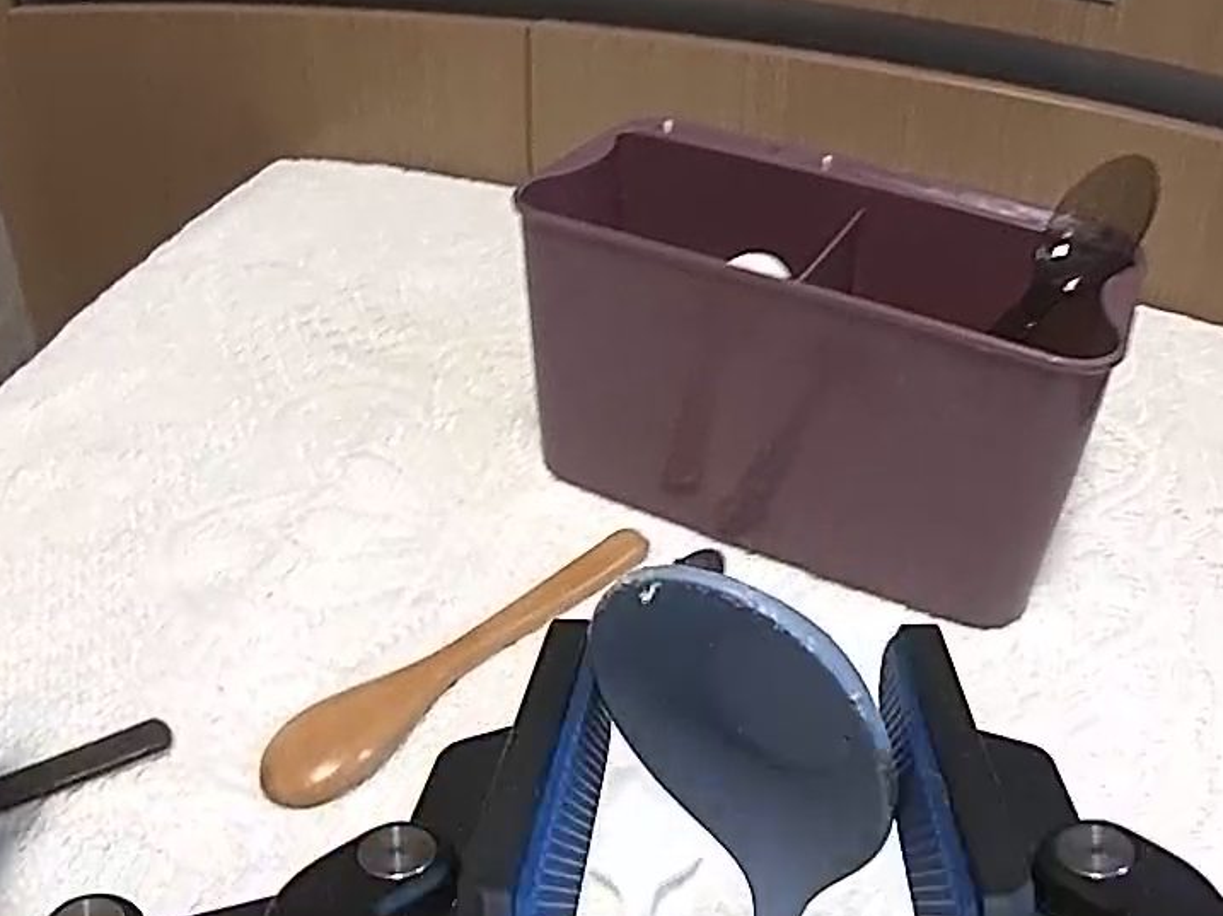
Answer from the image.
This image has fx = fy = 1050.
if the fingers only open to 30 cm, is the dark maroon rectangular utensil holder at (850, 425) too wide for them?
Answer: No.
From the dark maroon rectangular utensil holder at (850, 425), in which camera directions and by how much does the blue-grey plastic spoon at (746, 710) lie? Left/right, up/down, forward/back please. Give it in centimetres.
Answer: 3.0 left, 2.1 down, 19.5 back
